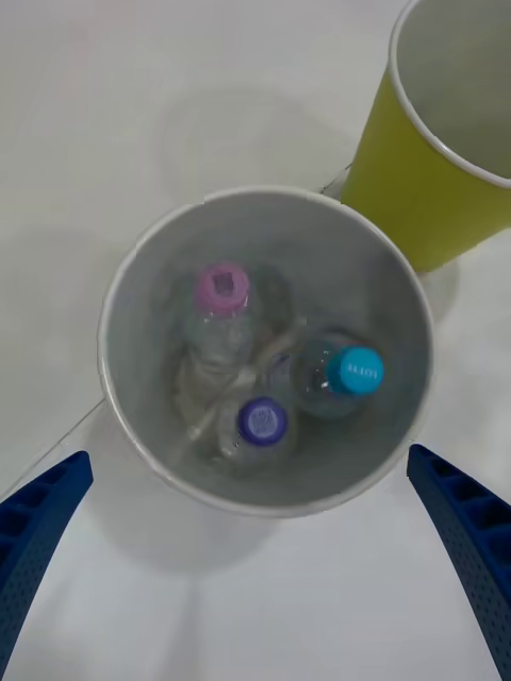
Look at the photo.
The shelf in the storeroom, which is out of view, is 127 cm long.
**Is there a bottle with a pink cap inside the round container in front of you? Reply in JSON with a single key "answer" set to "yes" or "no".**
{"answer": "yes"}

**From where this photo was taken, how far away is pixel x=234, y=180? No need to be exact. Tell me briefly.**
The camera is 54cm from pixel x=234, y=180.

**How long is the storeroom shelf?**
127 cm

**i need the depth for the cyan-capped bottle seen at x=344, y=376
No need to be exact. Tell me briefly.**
25cm.

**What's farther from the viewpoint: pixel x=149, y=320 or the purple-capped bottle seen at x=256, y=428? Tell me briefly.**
Pixel x=149, y=320 is deeper.

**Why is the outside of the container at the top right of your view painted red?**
The outside of that container is yellow-green, not red.

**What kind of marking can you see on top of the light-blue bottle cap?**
White lettering

